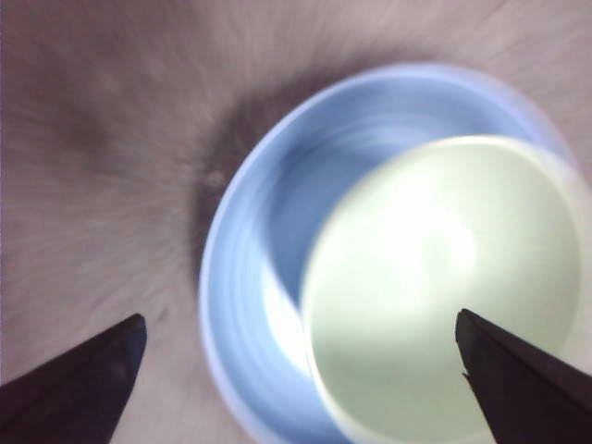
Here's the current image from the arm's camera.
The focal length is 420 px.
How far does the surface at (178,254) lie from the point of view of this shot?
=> about 0.204 meters
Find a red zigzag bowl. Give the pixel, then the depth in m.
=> The camera can't see the red zigzag bowl from here.
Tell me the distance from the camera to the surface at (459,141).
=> about 0.172 meters
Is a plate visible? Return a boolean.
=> true
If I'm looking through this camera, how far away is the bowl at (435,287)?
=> about 0.231 meters
